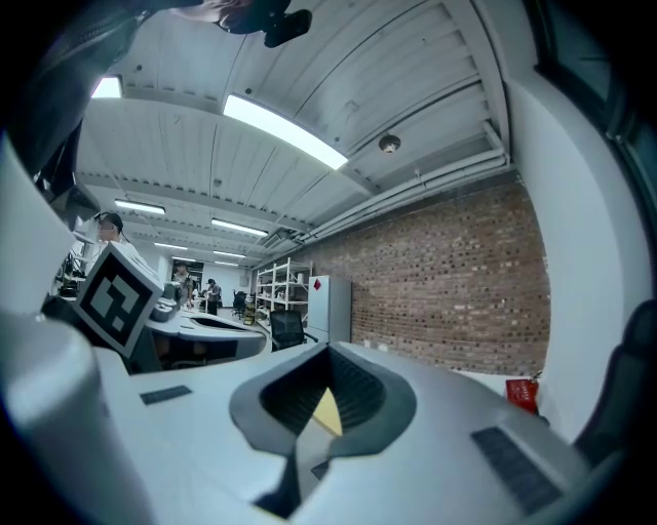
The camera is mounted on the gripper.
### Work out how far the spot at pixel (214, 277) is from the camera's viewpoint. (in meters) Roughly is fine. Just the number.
4.63

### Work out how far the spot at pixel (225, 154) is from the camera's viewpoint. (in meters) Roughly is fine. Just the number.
1.46

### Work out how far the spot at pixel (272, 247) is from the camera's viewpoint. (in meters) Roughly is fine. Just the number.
4.43

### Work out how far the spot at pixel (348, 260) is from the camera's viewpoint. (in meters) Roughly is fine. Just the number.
2.79

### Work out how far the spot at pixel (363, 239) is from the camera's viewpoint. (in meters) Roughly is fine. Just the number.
2.58

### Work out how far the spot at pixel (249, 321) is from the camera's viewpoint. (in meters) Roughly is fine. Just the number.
4.59

